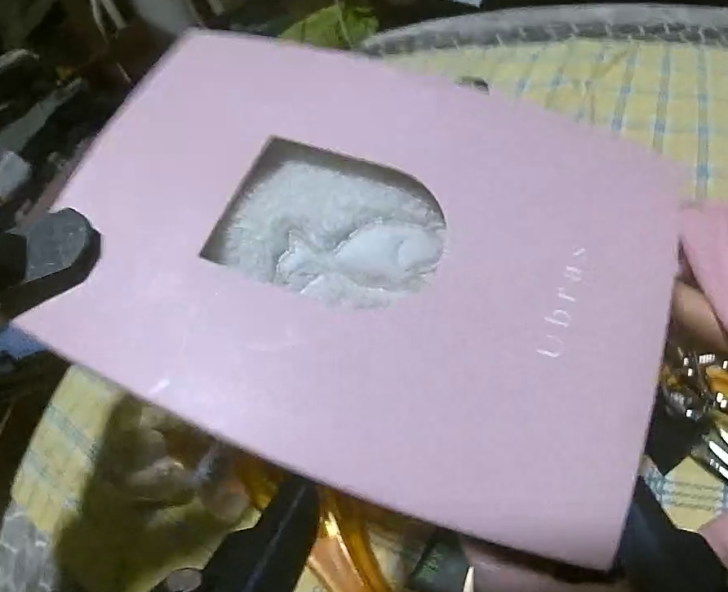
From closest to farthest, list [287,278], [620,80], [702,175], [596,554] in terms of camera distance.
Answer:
[596,554] < [287,278] < [702,175] < [620,80]

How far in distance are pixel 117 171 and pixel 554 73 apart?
346 mm

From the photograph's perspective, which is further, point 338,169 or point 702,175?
point 702,175

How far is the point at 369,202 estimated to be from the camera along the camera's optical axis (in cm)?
12.6

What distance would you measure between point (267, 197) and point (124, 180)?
1.81 inches

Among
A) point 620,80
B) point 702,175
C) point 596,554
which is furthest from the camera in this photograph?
point 620,80

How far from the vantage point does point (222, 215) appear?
0.125 metres

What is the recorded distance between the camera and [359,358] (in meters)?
0.107

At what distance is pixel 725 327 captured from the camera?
15.2 cm

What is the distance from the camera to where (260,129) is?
0.137 meters

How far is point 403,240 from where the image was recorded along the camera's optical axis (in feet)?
0.395

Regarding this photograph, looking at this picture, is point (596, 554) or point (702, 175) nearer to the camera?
point (596, 554)

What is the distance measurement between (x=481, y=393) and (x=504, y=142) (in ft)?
0.234

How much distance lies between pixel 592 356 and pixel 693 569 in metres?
0.052

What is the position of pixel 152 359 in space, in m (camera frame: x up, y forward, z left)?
(-0.013, 0.109, 0.050)

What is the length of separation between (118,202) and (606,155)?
138 mm

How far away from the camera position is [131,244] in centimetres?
12.3

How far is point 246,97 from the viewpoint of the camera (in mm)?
143

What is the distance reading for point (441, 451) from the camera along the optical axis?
97mm

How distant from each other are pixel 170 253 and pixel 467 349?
76 mm

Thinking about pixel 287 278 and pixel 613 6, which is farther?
pixel 613 6

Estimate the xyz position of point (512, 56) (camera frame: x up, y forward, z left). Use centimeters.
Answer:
(21.9, 40.5, -12.3)

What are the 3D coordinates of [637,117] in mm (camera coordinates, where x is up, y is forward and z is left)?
(125, 287, -175)
